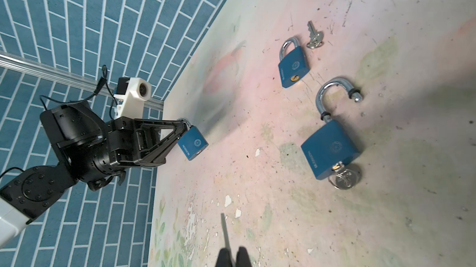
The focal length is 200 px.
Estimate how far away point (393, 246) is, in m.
0.15
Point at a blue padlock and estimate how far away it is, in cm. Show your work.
Location: (293, 67)
Edge pixels: (278, 66), (305, 57)
Apparent size = sqrt((305 - 278)^2 + (66 - 57)^2) = 28 px
True size ≈ 3.7 cm
Distance = focal length * true size / apparent size = 200 * 3.7 / 28 = 26.4 cm
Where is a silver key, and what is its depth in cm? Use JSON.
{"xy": [317, 36], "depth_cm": 24.9}
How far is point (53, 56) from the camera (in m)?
0.67
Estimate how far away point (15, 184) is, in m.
0.26
